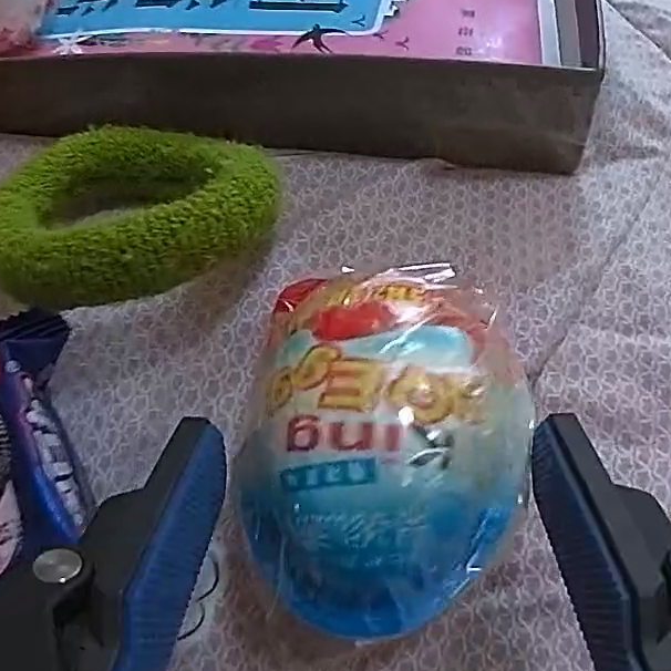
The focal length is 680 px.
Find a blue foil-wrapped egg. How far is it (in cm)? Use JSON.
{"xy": [383, 465], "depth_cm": 9.8}
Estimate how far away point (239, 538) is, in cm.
13.1
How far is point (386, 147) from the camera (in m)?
0.20
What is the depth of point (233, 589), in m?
0.12
